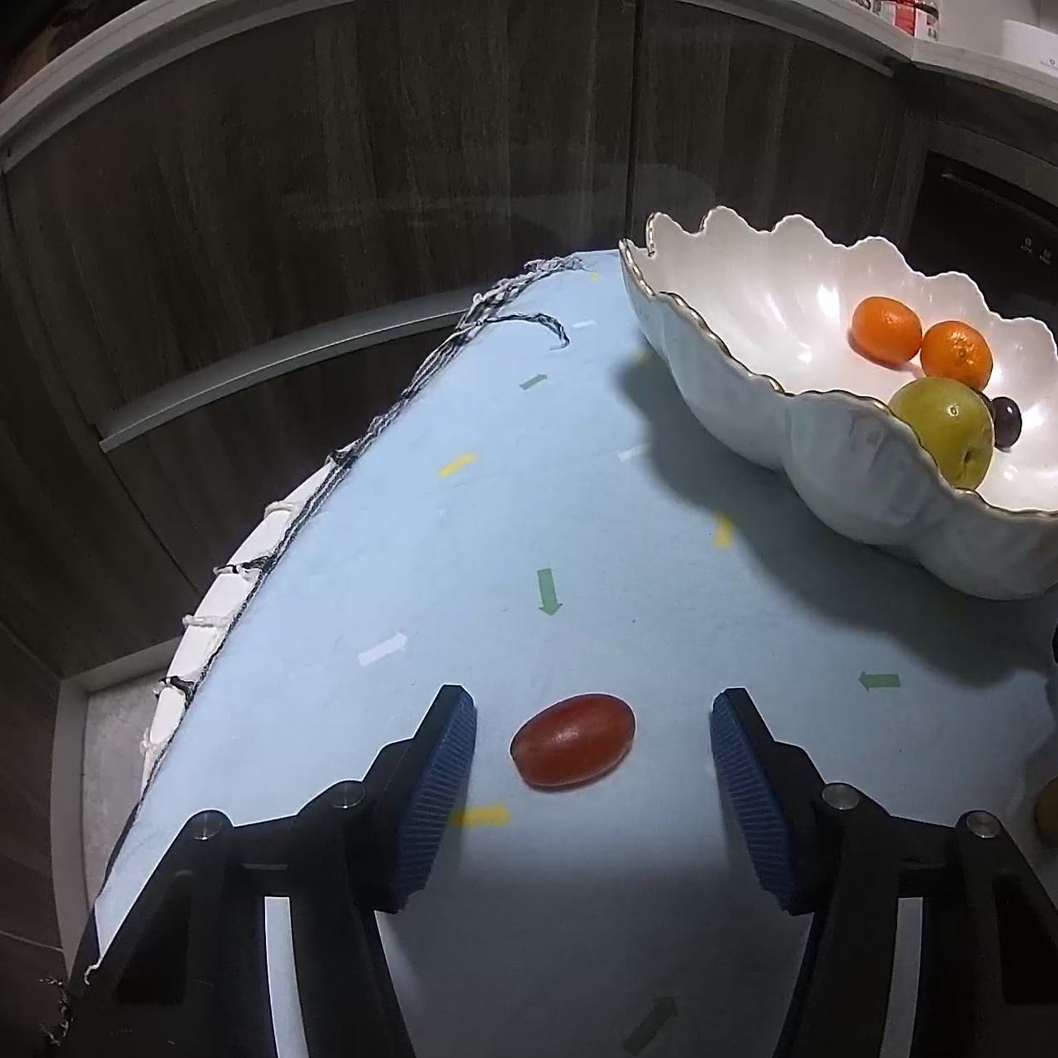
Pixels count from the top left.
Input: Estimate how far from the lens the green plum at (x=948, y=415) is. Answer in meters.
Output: It's roughly 0.144 m from the lens.
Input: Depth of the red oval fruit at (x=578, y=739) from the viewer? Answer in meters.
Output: Maybe 0.108 m.
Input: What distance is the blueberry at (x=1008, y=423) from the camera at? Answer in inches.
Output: Around 7.8 in.
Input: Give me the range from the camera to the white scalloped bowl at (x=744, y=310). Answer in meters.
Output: Maybe 0.246 m.
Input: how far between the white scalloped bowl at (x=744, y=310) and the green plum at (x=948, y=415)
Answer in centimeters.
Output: Around 14.0 cm, point to point.
